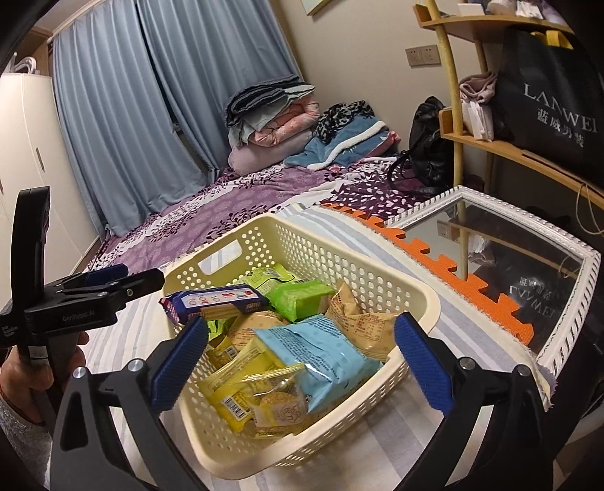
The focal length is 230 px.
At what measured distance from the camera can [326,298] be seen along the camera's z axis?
25.4 cm

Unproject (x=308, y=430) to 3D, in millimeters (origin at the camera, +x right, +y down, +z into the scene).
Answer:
(4, 93, 93)

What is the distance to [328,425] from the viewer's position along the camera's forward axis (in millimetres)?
93

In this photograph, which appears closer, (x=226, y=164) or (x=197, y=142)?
(x=197, y=142)

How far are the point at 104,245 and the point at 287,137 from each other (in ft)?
4.844

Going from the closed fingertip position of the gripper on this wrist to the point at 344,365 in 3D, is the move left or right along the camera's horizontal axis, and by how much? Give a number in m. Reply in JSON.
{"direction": "right", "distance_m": 0.030}

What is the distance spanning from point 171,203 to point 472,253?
166.0 cm

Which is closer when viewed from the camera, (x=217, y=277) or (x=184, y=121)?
(x=217, y=277)

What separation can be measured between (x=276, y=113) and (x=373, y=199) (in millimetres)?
845

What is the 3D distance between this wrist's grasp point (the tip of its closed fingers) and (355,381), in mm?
79

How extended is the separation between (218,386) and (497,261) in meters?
0.400

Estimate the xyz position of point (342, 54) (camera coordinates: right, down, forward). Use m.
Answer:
(0.235, -1.106, 0.966)

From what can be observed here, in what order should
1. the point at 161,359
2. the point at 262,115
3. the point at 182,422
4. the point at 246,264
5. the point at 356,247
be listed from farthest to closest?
the point at 262,115, the point at 356,247, the point at 246,264, the point at 182,422, the point at 161,359

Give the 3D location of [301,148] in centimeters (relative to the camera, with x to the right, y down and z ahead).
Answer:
(-0.2, -60.0, 130.0)

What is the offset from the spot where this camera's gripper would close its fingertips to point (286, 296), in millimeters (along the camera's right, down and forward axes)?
(-17, 15, 120)

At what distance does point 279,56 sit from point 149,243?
5.056 feet

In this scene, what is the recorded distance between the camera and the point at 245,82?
136.7 centimetres

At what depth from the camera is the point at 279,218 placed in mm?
316

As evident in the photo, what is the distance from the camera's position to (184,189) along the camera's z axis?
4.700 ft

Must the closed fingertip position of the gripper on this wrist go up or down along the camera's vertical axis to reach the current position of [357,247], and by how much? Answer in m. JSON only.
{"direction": "up", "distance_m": 0.040}

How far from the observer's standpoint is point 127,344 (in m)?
0.338

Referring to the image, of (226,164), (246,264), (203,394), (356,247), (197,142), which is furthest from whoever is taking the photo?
(226,164)

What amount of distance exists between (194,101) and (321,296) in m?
1.617

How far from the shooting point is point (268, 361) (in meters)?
0.180

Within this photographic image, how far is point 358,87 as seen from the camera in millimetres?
1039

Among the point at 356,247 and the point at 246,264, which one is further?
the point at 356,247

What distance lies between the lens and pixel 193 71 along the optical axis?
1.103 m
